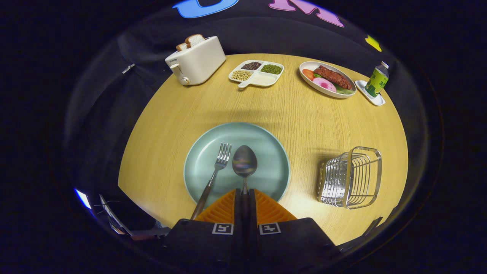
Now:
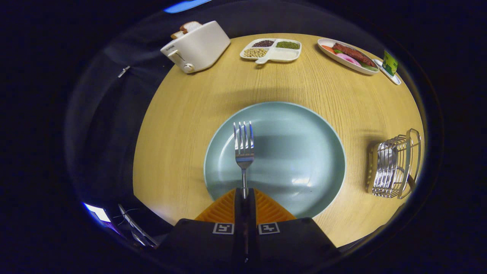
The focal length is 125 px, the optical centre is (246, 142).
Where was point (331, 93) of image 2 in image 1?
[295, 116]
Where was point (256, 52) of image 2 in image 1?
[242, 74]
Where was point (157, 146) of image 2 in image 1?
[148, 145]
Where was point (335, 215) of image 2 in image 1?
hidden
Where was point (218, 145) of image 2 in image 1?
[196, 150]
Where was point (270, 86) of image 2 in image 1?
[245, 108]
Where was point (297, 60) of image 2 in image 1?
[274, 85]
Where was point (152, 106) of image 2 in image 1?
[148, 109]
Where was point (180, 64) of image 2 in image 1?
[179, 76]
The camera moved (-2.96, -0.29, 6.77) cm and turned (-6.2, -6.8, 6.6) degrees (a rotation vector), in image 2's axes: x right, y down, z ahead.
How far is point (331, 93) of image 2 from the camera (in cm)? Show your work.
In image 1: (295, 116)
Lens distortion: too large to triangulate
Depth: about 18.3 cm
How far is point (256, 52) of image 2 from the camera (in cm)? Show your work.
In image 1: (242, 74)
Lens distortion: too large to triangulate
Depth: about 25.2 cm
